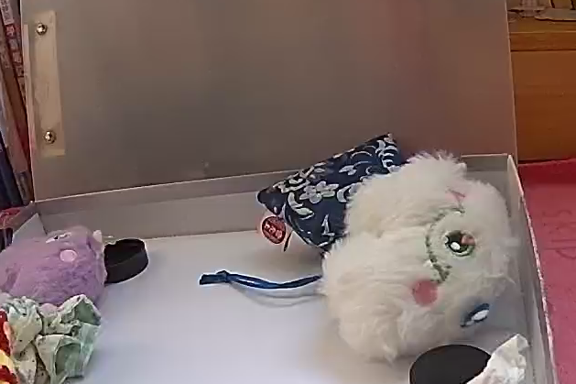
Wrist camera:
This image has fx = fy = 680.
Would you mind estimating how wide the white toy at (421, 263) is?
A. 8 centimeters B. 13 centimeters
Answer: A. 8 centimeters
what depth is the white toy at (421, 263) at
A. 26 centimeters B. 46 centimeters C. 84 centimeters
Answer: A. 26 centimeters
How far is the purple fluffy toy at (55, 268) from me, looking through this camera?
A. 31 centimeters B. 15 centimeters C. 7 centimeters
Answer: A. 31 centimeters
